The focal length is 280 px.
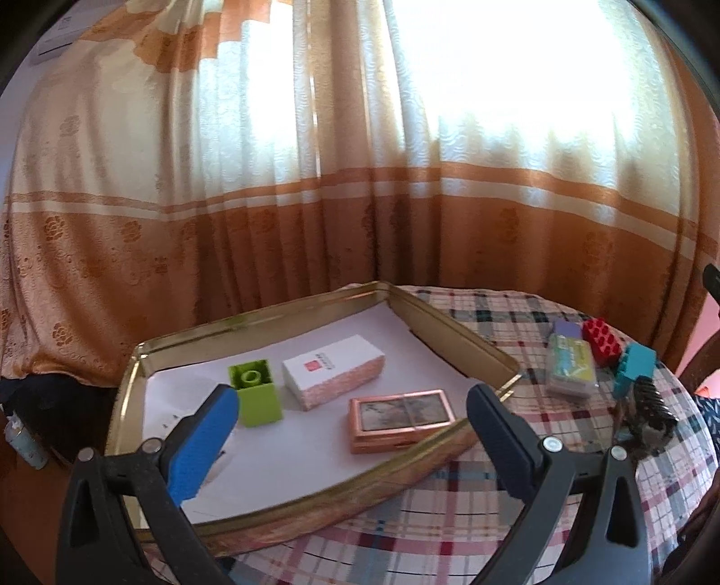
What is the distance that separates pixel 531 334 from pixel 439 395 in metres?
0.177

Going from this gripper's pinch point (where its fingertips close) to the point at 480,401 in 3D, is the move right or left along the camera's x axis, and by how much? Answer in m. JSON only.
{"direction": "right", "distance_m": 0.048}

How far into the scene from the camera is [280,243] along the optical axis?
80.9cm

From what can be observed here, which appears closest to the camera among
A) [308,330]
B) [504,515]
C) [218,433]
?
[218,433]

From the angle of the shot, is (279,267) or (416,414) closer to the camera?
(416,414)

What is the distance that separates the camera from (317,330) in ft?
0.983

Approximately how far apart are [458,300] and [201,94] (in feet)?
4.091

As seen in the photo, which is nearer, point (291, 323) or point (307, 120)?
point (291, 323)

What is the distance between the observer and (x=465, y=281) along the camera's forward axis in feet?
1.763

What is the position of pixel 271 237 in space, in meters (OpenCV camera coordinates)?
(-0.255, -0.225, 0.825)

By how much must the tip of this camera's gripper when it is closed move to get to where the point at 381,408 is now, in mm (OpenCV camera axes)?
(21, 36, 53)

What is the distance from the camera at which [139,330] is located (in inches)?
30.64

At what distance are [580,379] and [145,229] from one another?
1.184 metres

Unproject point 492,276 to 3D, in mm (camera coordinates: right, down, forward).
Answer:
(291, -67, 514)

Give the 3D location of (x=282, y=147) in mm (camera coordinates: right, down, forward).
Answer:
(-195, -451, 658)

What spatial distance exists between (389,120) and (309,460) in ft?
1.989

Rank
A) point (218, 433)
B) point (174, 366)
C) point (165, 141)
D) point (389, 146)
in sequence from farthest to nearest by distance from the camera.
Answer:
point (165, 141), point (389, 146), point (174, 366), point (218, 433)

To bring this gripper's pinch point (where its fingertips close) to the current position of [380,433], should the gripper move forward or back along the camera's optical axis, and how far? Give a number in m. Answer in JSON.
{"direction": "forward", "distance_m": 0.034}

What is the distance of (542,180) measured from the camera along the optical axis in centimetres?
34.8

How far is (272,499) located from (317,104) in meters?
0.739

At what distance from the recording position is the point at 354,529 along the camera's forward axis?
4.97 inches

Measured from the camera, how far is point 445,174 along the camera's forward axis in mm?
452

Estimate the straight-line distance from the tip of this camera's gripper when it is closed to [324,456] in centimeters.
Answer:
7.8

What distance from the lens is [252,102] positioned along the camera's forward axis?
0.637m

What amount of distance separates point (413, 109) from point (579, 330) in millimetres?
487

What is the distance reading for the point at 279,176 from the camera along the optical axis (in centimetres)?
70.1

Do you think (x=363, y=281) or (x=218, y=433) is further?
(x=363, y=281)
